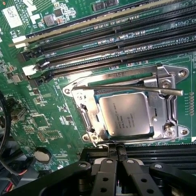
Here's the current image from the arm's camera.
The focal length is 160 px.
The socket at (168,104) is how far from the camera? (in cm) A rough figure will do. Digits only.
13
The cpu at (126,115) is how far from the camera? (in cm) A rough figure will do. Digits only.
14
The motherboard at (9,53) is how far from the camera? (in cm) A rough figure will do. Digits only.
14
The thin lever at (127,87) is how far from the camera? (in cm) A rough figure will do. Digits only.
13
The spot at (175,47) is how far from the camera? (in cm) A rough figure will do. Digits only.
10
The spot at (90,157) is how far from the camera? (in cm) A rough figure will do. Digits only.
18
